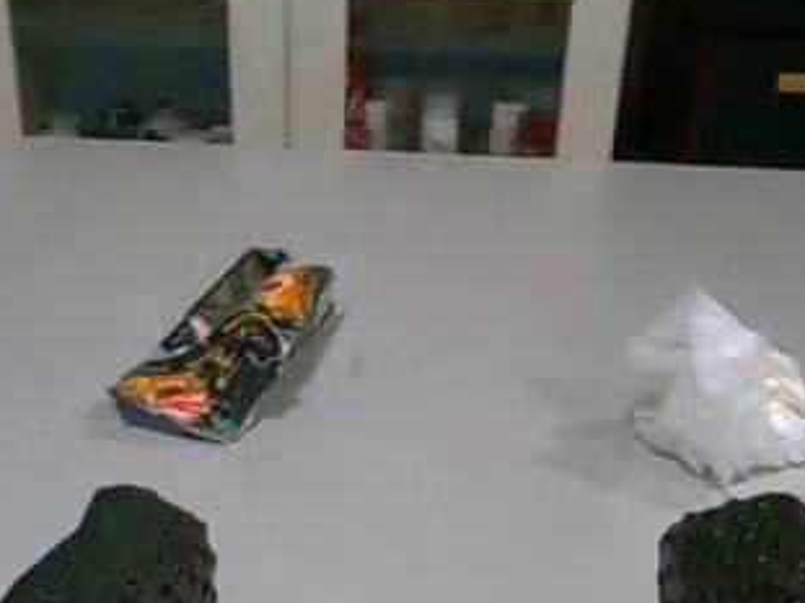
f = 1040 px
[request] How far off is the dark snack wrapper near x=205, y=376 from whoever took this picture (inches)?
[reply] about 12.8 inches
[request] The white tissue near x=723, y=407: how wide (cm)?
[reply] about 6.2 centimetres
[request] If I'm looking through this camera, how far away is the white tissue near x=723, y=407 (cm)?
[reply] about 30.5 centimetres
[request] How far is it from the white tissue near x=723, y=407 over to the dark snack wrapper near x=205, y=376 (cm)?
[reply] about 15.7 centimetres
